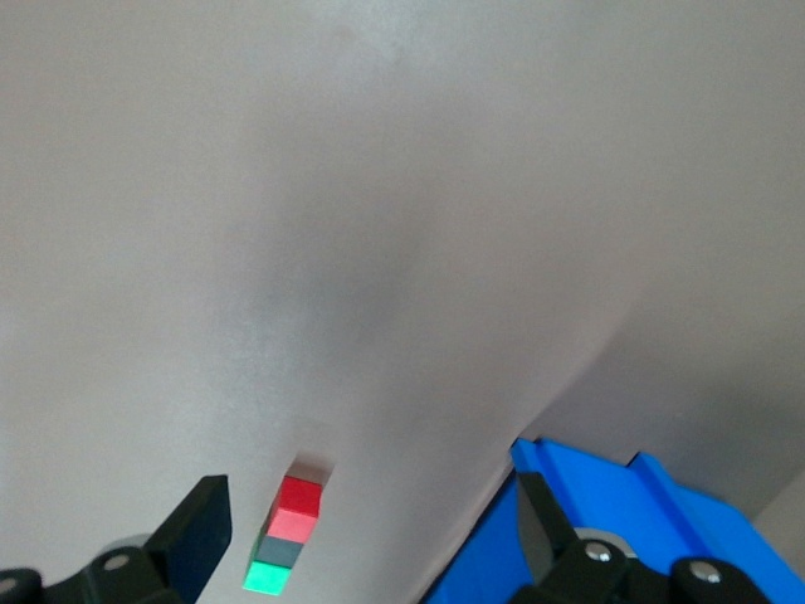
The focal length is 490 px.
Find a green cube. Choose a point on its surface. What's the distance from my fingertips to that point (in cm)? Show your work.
Where the fingertips would meet: at (373, 481), depth ≈ 16.4 cm
Green cube: at (264, 578), depth ≈ 43.5 cm
Ahead = object depth - fingertip depth = 43.5 - 16.4 = 27.1 cm
Right of the fingertips ≈ -11.6 cm
Down from the fingertips ≈ 18.7 cm
Distance = √(ahead² + right² + down²) = √(27.1² + (-11.6)² + 18.7²) = 34.9 cm
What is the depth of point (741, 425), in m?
0.442
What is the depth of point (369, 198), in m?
0.332
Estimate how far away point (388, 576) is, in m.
0.498
